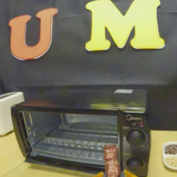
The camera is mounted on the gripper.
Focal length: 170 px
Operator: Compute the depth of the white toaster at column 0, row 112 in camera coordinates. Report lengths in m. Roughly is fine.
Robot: 0.64
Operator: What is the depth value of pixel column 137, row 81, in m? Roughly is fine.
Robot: 0.70
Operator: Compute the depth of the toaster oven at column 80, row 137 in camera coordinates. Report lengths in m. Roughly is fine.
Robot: 0.52
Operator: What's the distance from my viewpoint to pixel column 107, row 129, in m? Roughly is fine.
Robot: 0.56
